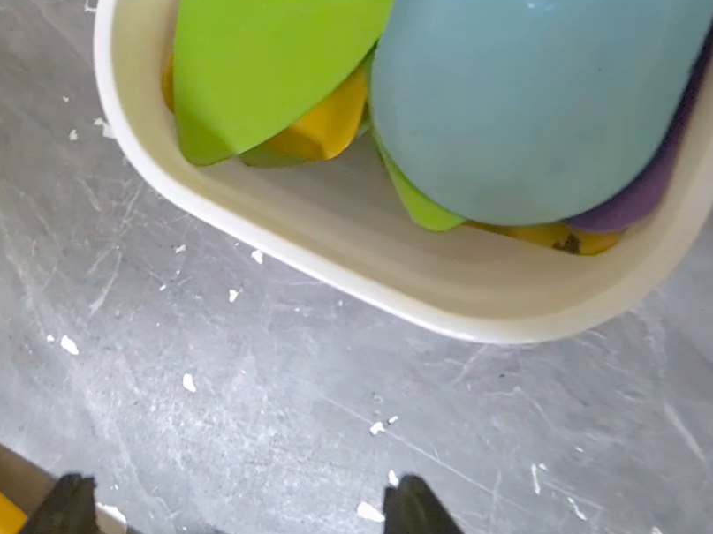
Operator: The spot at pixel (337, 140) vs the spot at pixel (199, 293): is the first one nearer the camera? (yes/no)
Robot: yes
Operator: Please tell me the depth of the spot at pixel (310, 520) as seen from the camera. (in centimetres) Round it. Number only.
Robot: 25
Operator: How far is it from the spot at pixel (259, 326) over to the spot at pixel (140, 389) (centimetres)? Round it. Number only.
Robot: 6
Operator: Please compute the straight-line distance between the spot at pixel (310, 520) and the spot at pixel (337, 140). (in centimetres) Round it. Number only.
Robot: 14
